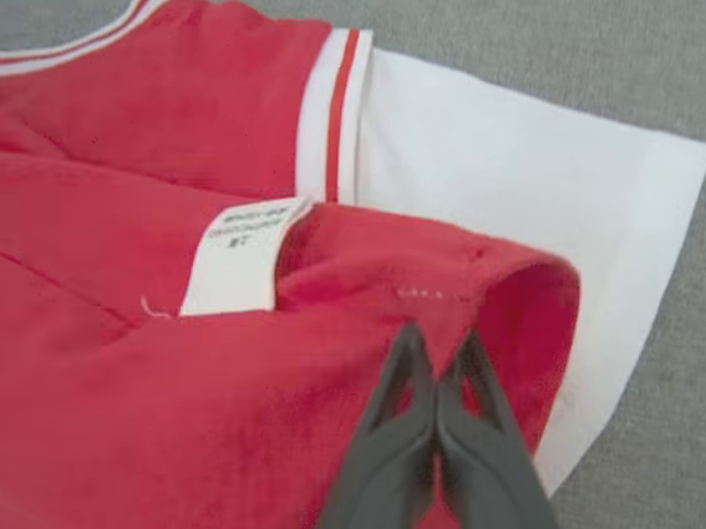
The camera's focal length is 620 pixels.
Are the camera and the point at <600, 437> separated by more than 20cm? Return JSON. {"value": false}
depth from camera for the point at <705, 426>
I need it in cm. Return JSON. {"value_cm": 14.0}
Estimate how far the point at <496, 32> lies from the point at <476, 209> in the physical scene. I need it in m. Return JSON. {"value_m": 0.072}
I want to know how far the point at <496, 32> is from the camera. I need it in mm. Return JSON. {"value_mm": 204}
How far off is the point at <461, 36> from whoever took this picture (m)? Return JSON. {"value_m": 0.206}
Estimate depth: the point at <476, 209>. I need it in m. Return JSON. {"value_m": 0.173}
